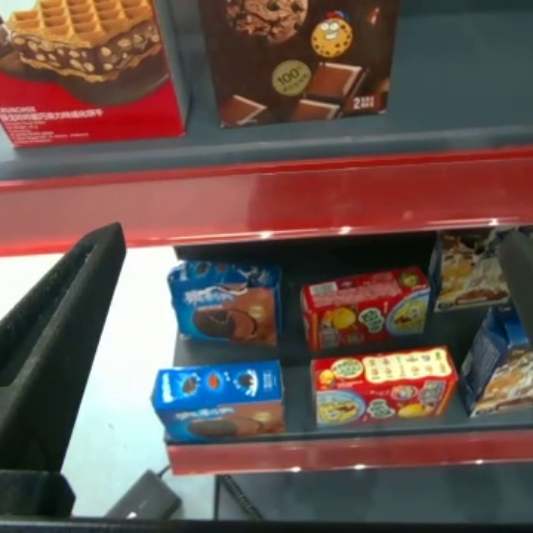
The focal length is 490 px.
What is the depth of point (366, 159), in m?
0.235
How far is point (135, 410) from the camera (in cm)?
121.4
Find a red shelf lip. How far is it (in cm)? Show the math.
Pixel: (393, 193)
Opposite edges: (355, 159), (359, 233)
Apparent size = sqrt((359 - 355)^2 + (233 - 159)^2) = 74 px
True size ≈ 3.9 cm
Distance from the camera = focal length * true size / apparent size = 490 * 3.9 / 74 = 25.8 cm
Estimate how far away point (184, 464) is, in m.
0.545
